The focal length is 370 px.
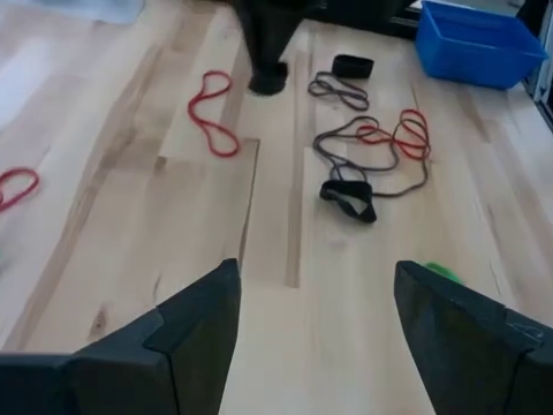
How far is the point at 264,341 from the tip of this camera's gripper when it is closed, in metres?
0.15

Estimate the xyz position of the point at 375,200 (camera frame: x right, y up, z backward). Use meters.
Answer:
(0.090, 0.007, -0.340)

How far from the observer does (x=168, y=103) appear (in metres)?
0.38

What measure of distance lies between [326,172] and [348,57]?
19.6 cm

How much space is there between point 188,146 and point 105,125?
0.261 ft

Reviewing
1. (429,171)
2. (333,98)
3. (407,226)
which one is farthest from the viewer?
(333,98)

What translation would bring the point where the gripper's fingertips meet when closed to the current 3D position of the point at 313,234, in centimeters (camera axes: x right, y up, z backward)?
(1.8, -0.2, -19.7)

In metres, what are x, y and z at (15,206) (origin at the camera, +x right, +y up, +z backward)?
(-0.194, 0.000, -0.280)

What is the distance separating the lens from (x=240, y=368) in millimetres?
233

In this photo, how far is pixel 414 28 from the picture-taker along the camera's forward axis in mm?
542

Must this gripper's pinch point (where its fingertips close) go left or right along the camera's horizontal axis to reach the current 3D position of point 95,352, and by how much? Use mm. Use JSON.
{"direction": "left", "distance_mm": 42}

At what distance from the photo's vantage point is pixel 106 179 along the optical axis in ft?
1.01

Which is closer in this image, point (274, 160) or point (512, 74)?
point (274, 160)

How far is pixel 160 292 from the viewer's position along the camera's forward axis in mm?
256

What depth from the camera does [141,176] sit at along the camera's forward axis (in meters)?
0.32

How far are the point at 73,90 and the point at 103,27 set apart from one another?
0.13 metres

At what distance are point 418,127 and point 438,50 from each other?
0.12m

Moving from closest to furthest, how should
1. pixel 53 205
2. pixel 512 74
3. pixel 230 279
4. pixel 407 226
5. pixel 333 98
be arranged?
1. pixel 230 279
2. pixel 53 205
3. pixel 407 226
4. pixel 333 98
5. pixel 512 74

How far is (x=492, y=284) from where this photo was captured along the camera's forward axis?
30.0cm

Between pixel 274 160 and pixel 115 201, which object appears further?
pixel 274 160

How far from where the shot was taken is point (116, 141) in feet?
1.11

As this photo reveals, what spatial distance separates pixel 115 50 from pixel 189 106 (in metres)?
0.13

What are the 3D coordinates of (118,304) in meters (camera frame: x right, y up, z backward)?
(-0.104, -0.064, -0.246)

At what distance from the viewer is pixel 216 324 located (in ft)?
0.27

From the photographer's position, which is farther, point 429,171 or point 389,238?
point 429,171

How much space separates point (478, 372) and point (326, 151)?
0.32 m

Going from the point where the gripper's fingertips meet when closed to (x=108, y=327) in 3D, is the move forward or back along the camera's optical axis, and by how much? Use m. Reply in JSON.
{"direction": "forward", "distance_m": 0.127}
